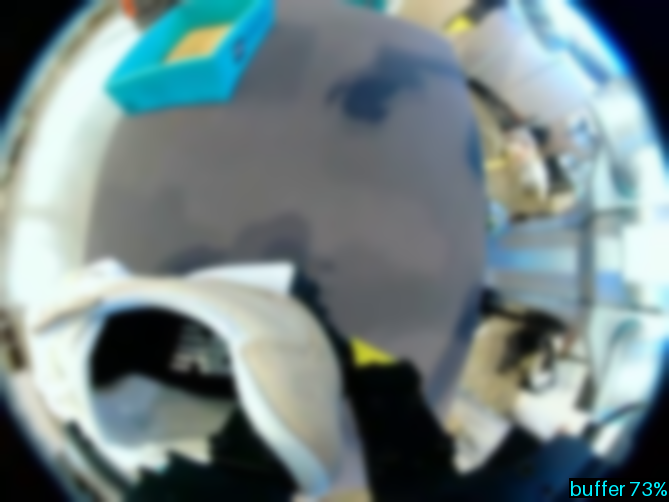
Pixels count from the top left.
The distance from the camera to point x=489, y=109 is 148.6 centimetres.
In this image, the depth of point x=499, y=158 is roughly 147.9 centimetres.
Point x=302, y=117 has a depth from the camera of 36.8 centimetres.
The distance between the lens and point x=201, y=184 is 33.1 centimetres.
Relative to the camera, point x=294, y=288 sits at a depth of 11.9 centimetres.
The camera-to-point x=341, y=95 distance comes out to 38.5 centimetres.
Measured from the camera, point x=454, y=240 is 43.5 centimetres away.
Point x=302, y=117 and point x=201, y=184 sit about 22.9 centimetres from each other.
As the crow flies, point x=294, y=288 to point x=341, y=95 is 45.1 centimetres.
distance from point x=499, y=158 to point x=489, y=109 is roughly 62.4 centimetres
